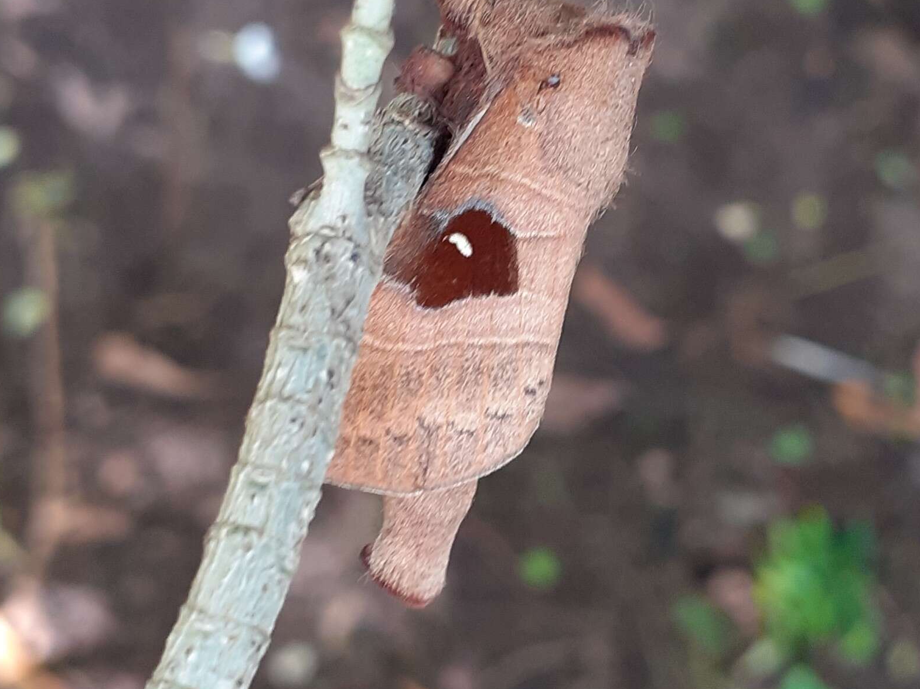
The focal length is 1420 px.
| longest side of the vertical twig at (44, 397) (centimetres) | 9 |
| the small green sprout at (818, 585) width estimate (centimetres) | 3 |
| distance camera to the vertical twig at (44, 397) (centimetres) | 35 |
